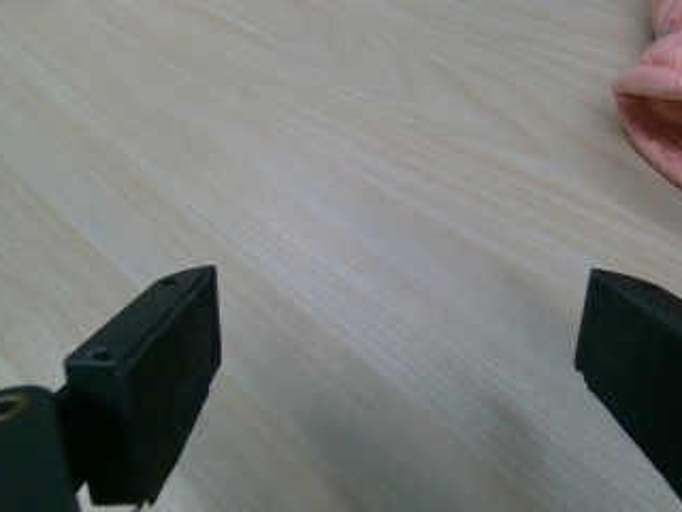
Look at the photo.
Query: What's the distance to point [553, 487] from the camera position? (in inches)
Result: 4.4 in
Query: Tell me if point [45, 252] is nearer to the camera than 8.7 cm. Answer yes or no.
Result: no
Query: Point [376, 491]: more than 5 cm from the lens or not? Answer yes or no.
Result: yes
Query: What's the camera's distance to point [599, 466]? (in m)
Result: 0.112 m
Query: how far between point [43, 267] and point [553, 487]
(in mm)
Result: 166 mm
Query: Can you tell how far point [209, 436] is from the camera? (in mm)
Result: 124 mm
